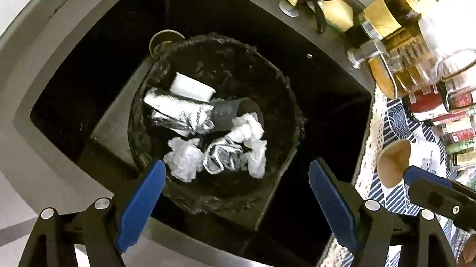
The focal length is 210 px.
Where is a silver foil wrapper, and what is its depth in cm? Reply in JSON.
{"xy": [175, 112], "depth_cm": 28.3}
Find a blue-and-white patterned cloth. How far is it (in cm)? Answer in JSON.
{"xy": [398, 126], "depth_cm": 32.9}
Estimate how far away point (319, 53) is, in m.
0.31
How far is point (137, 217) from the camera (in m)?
0.07
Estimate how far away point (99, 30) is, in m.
0.22
